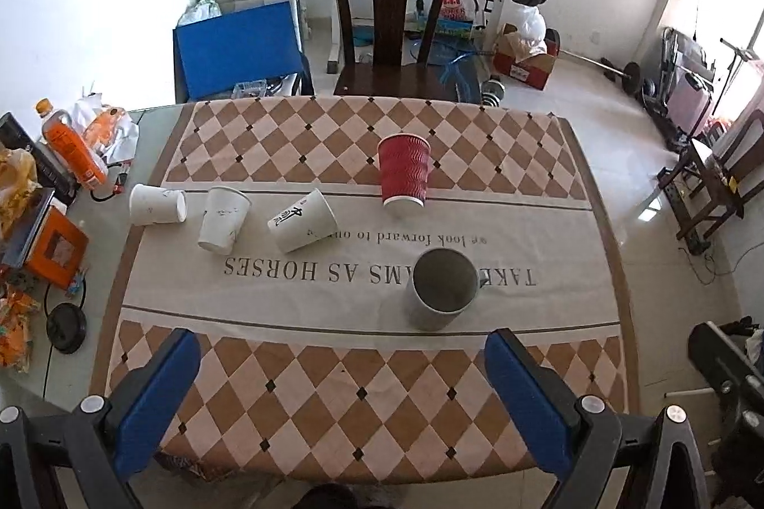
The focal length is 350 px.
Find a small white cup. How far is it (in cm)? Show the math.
Position in the image: (225, 204)
Edges: (212, 251), (233, 188)
Size in pixels = sqrt((233 - 212)^2 + (251 - 188)^2) = 66 px
True size: about 10.1 cm
Depth = focal length * true size / size in pixels = 350 * 10.1 / 66 = 53.6 cm
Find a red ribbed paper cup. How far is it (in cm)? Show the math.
Position in the image: (404, 156)
Edges: (404, 133), (404, 215)
Size in pixels = 215 - 133 = 82 px
True size: about 13.0 cm
Depth = focal length * true size / size in pixels = 350 * 13.0 / 82 = 55.5 cm
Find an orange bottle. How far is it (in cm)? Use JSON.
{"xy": [62, 138], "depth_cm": 47.5}
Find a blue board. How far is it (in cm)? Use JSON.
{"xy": [251, 44], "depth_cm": 112.6}
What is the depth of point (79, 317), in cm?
45.3
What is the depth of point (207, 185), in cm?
60.3
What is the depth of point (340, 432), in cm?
39.4
